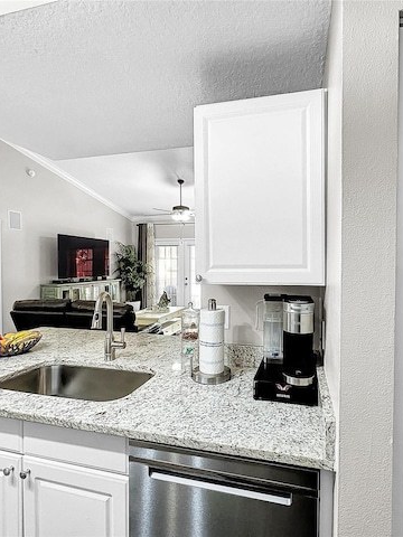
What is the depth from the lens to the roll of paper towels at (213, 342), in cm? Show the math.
Edge pixels: (212, 309), (210, 375)
True size parallel to the image plane ≈ 27.6 cm
Apparent size = sqrt((212 - 210)^2 + (375 - 309)^2) = 66 px
Focal length ≈ 330 px
Distance = focal length * true size / apparent size = 330 * 27.6 / 66 = 138.0 cm
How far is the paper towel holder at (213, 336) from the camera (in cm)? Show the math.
Edge pixels: (211, 298), (210, 384)
True size parallel to the image plane ≈ 36.3 cm
Apparent size = sqrt((211 - 210)^2 + (384 - 298)^2) = 86 px
Distance = focal length * true size / apparent size = 330 * 36.3 / 86 = 139.3 cm
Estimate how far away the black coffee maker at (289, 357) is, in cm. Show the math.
Edge pixels: (292, 295), (285, 402)
True size parallel to the image plane ≈ 38.8 cm
Apparent size = sqrt((292 - 285)^2 + (402 - 295)^2) = 107 px
Distance = focal length * true size / apparent size = 330 * 38.8 / 107 = 119.7 cm
